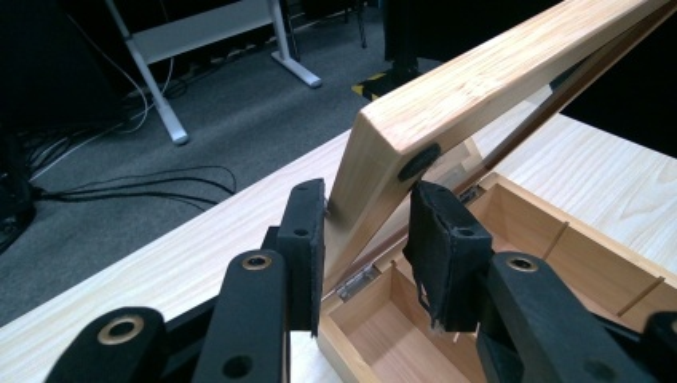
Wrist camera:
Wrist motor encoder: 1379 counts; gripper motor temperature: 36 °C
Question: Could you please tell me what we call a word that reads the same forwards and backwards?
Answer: A palindrome

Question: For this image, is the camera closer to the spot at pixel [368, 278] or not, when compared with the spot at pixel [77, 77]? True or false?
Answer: true

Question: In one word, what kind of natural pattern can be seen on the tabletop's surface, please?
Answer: Woodgrain

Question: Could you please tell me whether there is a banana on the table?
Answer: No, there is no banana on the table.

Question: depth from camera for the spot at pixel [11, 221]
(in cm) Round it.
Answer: 137 cm

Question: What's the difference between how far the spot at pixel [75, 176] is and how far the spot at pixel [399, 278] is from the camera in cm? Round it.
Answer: 130 cm

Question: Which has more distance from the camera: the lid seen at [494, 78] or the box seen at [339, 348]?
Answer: the box

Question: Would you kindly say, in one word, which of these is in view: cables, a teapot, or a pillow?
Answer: Cables

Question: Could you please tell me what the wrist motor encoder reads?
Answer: The wrist motor encoder reads 1379 counts.

